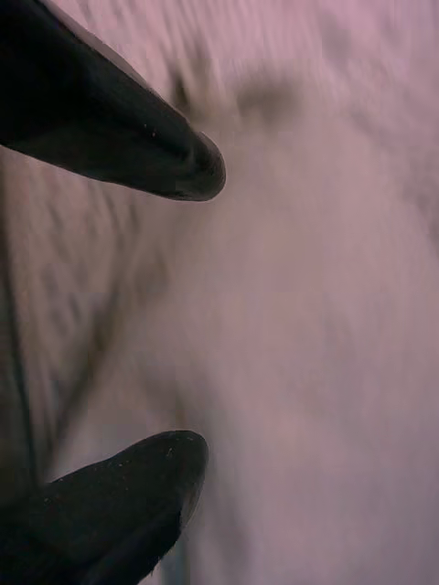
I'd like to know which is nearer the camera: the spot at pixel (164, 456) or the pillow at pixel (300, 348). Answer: spot at pixel (164, 456)
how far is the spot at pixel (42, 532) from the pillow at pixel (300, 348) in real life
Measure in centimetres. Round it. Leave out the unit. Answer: 10
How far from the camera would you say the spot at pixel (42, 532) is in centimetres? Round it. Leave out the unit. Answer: 6
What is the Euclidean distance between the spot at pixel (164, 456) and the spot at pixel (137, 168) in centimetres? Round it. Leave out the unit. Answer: 7
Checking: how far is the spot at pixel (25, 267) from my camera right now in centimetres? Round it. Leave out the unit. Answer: 19
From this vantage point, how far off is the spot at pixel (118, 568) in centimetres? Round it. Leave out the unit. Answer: 6
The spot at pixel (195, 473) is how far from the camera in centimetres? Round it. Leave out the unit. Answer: 9
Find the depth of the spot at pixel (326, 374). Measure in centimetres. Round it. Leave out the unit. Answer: 14
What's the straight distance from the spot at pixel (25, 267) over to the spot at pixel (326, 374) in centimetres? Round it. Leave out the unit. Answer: 16
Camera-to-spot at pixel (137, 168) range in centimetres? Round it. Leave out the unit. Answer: 8
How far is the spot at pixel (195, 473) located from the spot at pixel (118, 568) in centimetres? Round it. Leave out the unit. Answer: 3
